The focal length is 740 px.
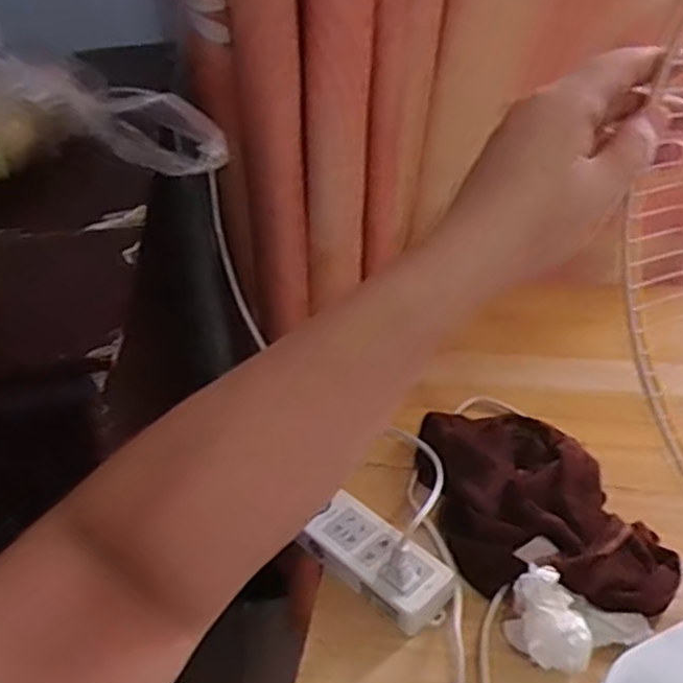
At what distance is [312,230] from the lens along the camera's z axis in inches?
29.17

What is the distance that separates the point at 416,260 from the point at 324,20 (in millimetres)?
409

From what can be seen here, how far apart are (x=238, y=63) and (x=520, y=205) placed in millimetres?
431

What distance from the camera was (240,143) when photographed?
0.712 metres

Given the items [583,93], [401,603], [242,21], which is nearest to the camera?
[583,93]

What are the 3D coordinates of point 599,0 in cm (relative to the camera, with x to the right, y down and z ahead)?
(27.7, -36.5, 80.0)

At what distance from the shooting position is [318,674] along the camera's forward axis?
1.791 feet

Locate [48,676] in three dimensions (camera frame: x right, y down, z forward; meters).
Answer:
(-0.109, 0.125, 0.271)

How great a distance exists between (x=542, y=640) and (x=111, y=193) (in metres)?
0.433

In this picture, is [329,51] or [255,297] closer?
[329,51]

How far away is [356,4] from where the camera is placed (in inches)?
25.70

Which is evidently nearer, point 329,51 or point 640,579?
point 640,579

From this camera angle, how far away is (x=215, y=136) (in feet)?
1.853

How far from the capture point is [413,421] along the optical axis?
0.749m

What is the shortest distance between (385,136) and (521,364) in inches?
11.33

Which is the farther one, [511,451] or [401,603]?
[511,451]

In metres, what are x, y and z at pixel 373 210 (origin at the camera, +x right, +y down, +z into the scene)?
(0.034, -0.141, 0.796)

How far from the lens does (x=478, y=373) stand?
0.818 metres

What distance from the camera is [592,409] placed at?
2.514 feet

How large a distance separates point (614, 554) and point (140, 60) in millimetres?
665

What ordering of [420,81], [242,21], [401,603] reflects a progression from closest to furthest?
[401,603] → [242,21] → [420,81]

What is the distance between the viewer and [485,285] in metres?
0.317

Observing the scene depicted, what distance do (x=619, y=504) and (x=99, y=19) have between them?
682 millimetres
